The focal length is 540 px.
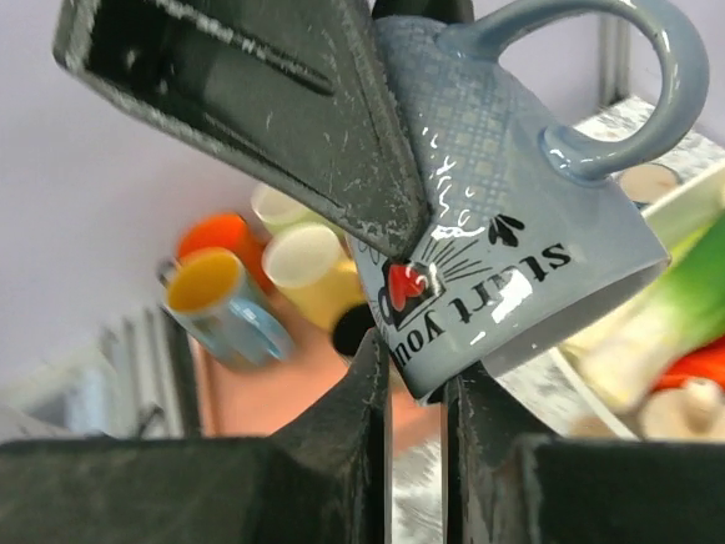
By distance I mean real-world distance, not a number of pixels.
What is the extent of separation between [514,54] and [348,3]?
673 millimetres

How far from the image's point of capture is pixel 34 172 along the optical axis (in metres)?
0.595

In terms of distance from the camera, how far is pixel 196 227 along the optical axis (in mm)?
676

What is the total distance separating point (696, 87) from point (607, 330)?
1.355 feet

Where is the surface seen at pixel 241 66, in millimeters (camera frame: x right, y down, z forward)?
(-25, -43, 116)

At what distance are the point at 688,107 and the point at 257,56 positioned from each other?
0.275ft

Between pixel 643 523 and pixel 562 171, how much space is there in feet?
0.294

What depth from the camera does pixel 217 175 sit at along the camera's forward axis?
67.0 cm

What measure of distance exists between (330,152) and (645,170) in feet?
1.844

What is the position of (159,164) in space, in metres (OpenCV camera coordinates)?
(-0.227, -0.122, 0.636)

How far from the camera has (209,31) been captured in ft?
0.383

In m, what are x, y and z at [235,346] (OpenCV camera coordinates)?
(-0.129, 0.077, 0.574)

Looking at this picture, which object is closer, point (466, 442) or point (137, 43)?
point (466, 442)

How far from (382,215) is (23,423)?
444 millimetres

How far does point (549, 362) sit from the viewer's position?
0.528m

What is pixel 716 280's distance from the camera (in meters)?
0.432

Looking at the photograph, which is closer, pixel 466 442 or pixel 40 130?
pixel 466 442

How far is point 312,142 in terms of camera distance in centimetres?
11.3

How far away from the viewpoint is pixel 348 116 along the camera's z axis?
0.108 m

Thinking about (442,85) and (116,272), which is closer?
(442,85)

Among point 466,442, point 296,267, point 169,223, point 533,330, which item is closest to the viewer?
point 466,442

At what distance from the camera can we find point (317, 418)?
0.086m

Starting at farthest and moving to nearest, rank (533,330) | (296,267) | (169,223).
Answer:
(169,223), (296,267), (533,330)
